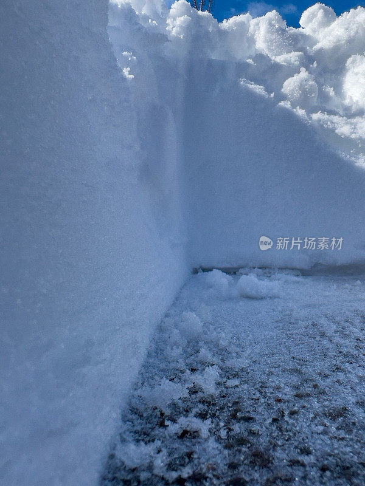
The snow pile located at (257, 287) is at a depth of 104.0 cm.
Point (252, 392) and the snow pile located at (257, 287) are 46.1 cm apart.
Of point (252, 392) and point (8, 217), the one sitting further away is point (252, 392).
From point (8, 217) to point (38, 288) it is 11.1 cm.
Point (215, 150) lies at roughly 122.3 cm from the camera.
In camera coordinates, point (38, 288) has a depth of 50.9 cm.
